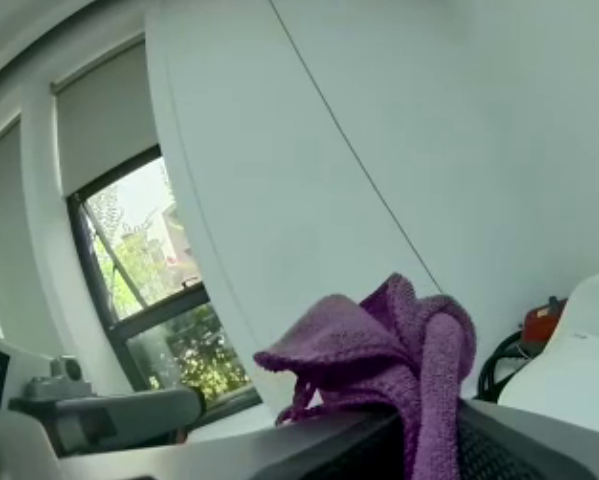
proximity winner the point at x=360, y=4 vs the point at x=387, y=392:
The point at x=387, y=392
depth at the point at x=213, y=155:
1.32 m
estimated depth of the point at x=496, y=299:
1.11 m
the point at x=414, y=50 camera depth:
1.24 m
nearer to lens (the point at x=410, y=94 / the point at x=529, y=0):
The point at x=529, y=0
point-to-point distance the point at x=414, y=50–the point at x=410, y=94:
0.27 m
